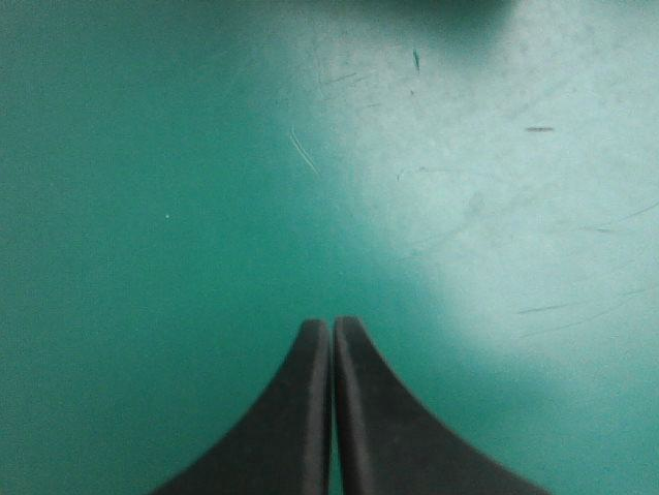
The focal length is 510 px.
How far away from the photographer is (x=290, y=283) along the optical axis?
191 mm

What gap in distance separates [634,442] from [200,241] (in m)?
0.17

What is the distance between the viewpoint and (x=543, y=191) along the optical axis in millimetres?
180

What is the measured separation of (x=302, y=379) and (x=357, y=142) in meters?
0.12

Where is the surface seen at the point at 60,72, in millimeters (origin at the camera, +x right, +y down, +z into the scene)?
(-111, -72, 209)

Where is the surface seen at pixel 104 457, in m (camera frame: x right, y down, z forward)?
(-0.084, 0.079, 0.198)

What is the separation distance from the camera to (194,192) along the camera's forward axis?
198mm

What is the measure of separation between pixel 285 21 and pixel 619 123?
0.13 metres

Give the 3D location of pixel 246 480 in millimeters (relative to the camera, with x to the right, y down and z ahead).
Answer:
(-10, 28, 62)

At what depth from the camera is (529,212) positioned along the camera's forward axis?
0.18 metres

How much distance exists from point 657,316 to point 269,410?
15.0 cm

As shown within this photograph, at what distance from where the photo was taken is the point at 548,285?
178 mm

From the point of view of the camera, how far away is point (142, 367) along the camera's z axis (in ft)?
0.65

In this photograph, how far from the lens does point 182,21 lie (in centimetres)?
20.3

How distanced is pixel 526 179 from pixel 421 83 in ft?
0.17

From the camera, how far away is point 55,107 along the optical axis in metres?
0.21

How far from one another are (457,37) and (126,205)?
14.2 centimetres

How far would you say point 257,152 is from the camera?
0.20 m
